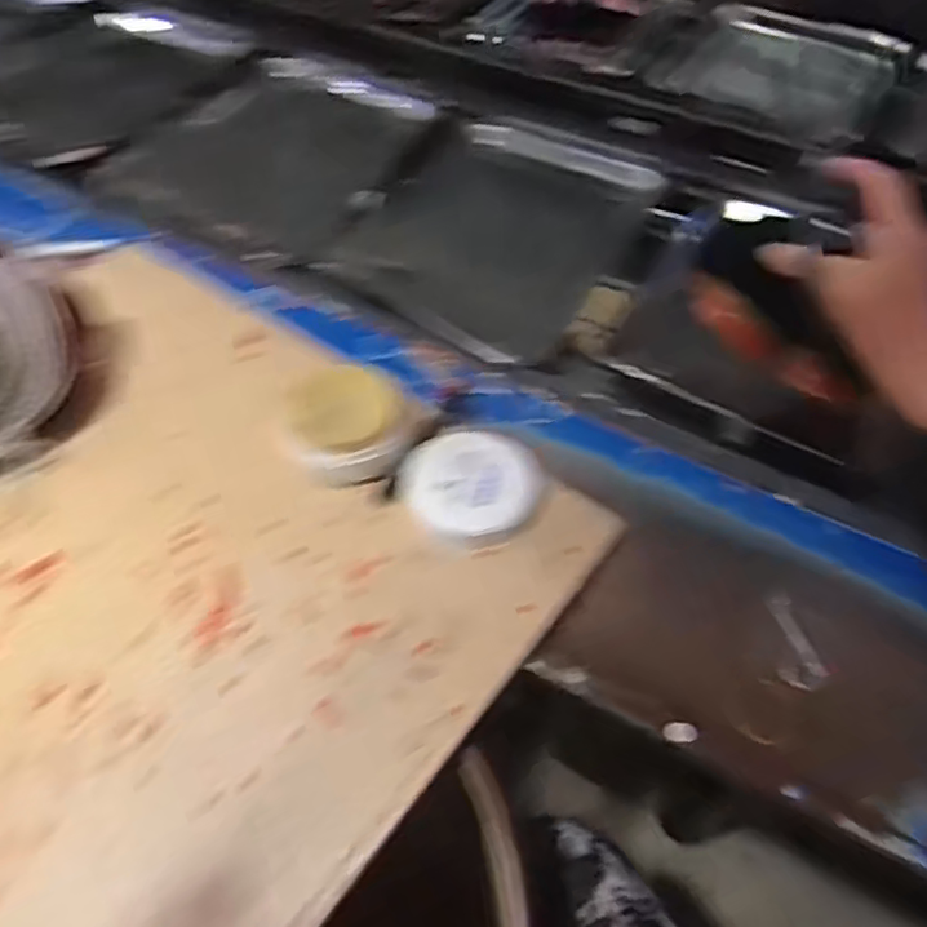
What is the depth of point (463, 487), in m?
0.616
